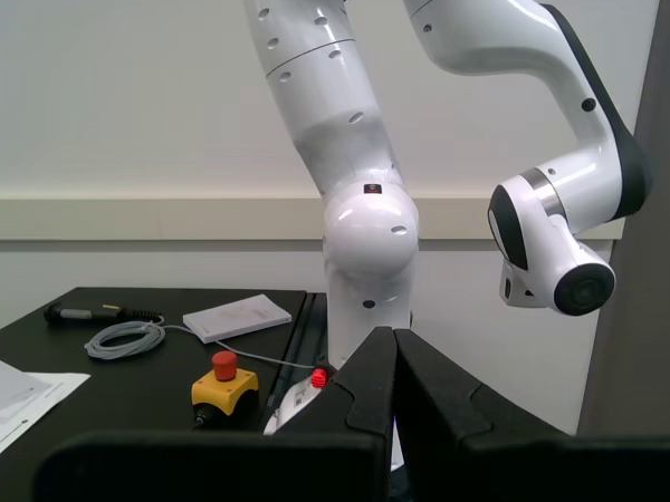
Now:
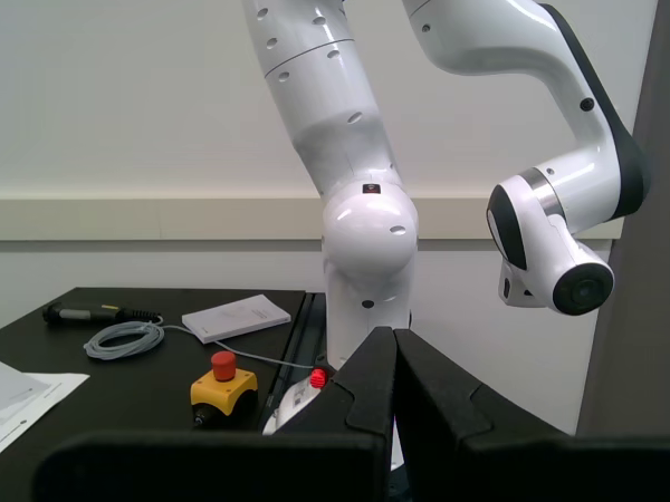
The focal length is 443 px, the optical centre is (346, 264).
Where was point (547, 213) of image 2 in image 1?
moved
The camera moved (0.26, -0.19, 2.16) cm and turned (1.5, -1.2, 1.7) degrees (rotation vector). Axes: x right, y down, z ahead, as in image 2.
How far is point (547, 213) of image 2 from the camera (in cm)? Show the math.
Same point in image 1: it moved, so can't triangulate
Depth by eye: about 31.8 cm
